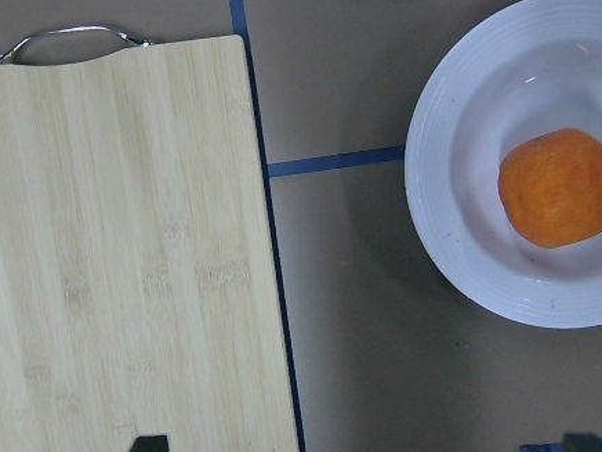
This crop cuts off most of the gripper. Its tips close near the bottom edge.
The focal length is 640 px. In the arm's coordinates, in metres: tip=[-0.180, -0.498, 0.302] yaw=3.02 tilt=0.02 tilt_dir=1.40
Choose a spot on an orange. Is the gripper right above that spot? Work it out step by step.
Orange: at (559, 187)
Going straight down, the gripper lands at: (328, 247)
Gap right in the image ≈ 0.144 m
Gap up in the image ≈ 0.047 m
Image right, in the arm's axes = (cos(yaw), sin(yaw)) = (cos(3.02), sin(3.02)) = (-0.993, 0.121)
Image up, in the arm's axes = (-sin(yaw), cos(yaw)) = (-0.121, -0.993)
Move = gap right × image right + gap up × image up = 0.144 × (-0.993, 0.121) + 0.047 × (-0.121, -0.993) = (-0.149, -0.029) m
Target = tip + move = (-0.180, -0.498) + (-0.149, -0.029) = (-0.329, -0.527) m
Distance to move = √((-0.149)² + (-0.029)²) = 0.152 m
Lined up (within 0.02 m)? 0.152 ≥ 0.02, so no
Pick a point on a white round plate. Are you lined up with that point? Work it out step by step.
White round plate: at (599, 62)
Going straight down, the gripper lands at: (328, 247)
Gap right in the image ≈ 0.185 m
Gap up in the image ≈ 0.126 m
Image right, in the arm's axes = (cos(yaw), sin(yaw)) = (cos(3.02), sin(3.02)) = (-0.993, 0.121)
Image up, in the arm's axes = (-sin(yaw), cos(yaw)) = (-0.121, -0.993)
Move = gap right × image right + gap up × image up = 0.185 × (-0.993, 0.121) + 0.126 × (-0.121, -0.993) = (-0.199, -0.103) m
Target = tip + move = (-0.180, -0.498) + (-0.199, -0.103) = (-0.379, -0.601) m
Distance to move = √((-0.199)² + (-0.103)²) = 0.224 m
Lined up (within 0.02 m)? 0.224 ≥ 0.02, so no
